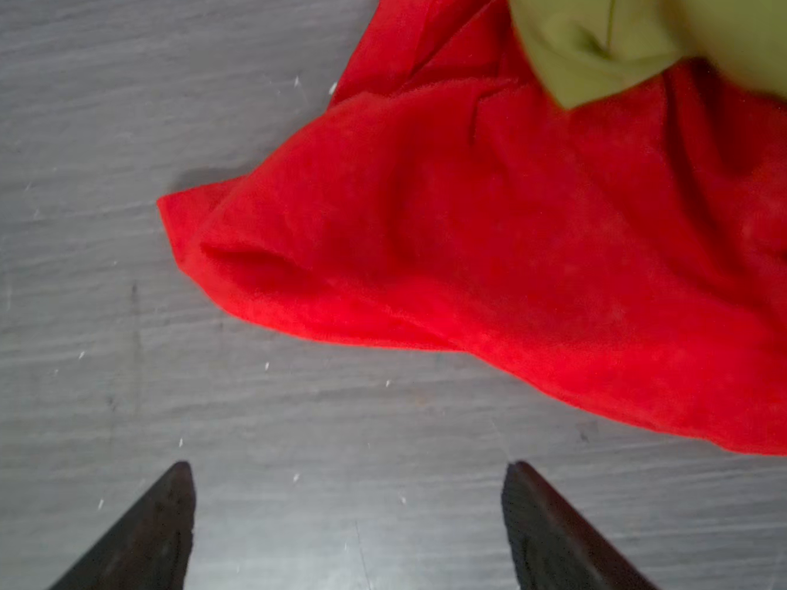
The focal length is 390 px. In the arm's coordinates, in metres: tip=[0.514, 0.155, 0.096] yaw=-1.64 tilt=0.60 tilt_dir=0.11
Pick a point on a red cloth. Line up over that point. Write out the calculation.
Red cloth: at (653, 246)
Where the gripper would land: (372, 402)
Offset right in the image ≈ 0.098 m
Offset up in the image ≈ 0.057 m
Image right, in the arm's axes = (cos(yaw), sin(yaw)) = (cos(-1.64), sin(-1.64)) = (-0.069, -0.998)
Image up, in the arm's axes = (-sin(yaw), cos(yaw)) = (0.998, -0.069)
Move = offset right × image right + offset up × image up = 0.098 × (-0.069, -0.998) + 0.057 × (0.998, -0.069) = (0.050, -0.102) m
Target = tip + move = (0.514, 0.155) + (0.050, -0.102) = (0.564, 0.053) m
Distance to move = √(0.050² + (-0.102)²) = 0.114 m
Lined up to begin with (within 0.02 m)? 0.114 ≥ 0.02, so no
